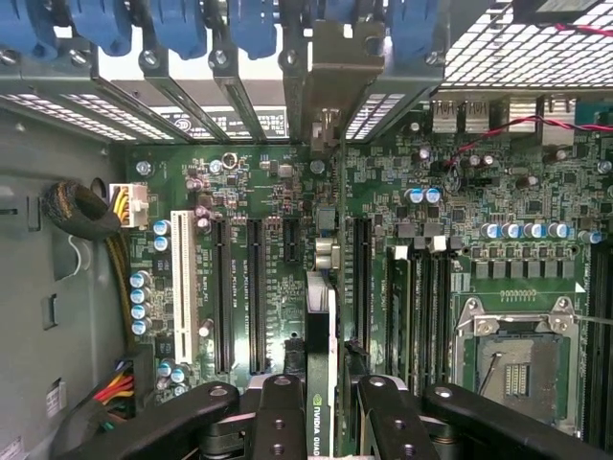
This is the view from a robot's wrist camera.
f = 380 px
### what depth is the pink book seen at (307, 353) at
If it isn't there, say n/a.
n/a

### depth from camera for the spot at pixel (562, 350)
22.7 cm

### Give a pixel on the motherboard, and its distance along the optical axis in cm. If it isn't there, say n/a.
(480, 206), 22.1 cm

